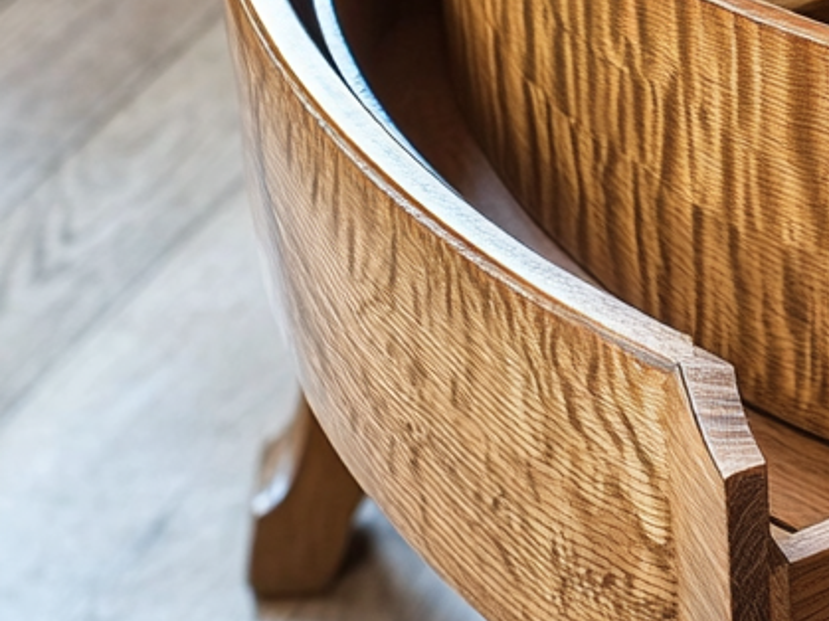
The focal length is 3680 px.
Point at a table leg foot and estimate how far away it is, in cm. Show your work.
Location: (301, 511)
Opposite edges: (291, 594), (307, 406)
Size in pixels = √((307 − 291)² + (594 − 406)²) = 189 px
Physical size ≈ 9.5 cm
Depth = focal length × physical size / size in pixels = 3680 × 9.5 / 189 = 185.0 cm
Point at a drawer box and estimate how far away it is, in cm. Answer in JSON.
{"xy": [578, 376], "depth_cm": 107.8}
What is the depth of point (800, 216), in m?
1.159
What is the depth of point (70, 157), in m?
2.212
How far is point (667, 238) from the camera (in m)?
1.212
